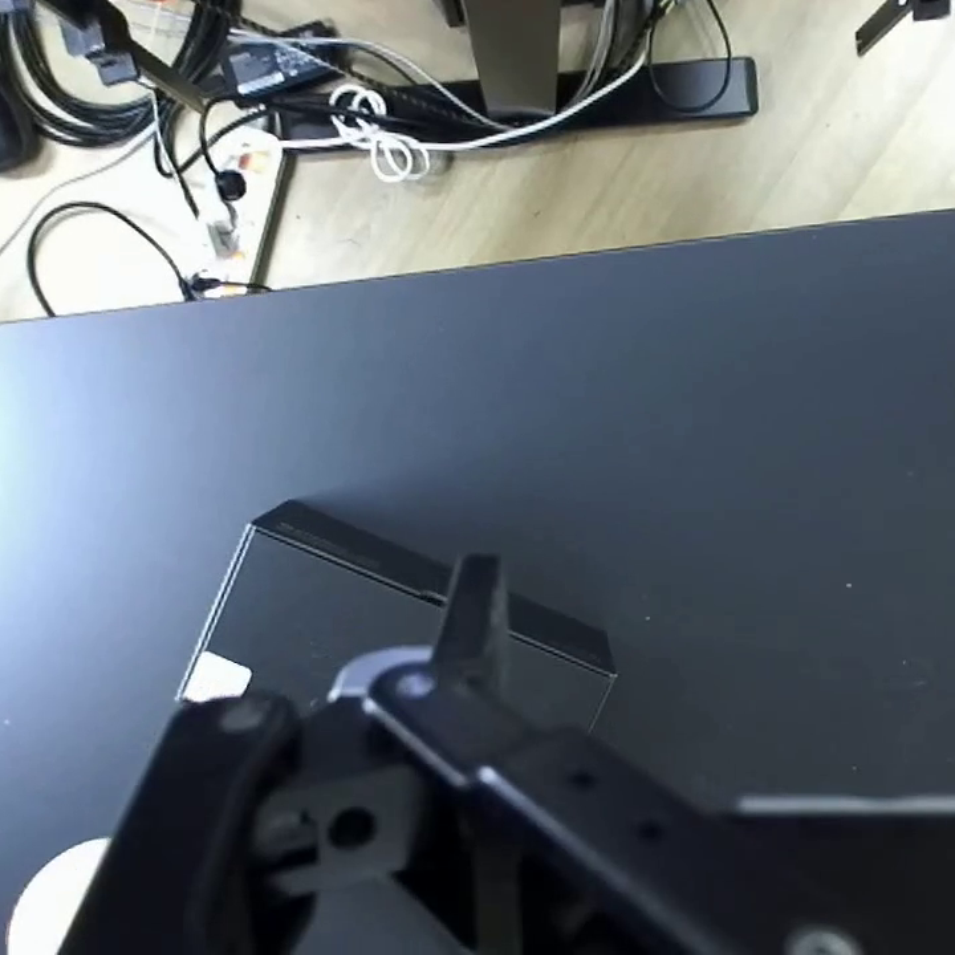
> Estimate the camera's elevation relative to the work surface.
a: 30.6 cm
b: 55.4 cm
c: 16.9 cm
b: 55.4 cm
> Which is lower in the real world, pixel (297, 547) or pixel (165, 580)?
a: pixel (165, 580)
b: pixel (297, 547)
a: pixel (165, 580)
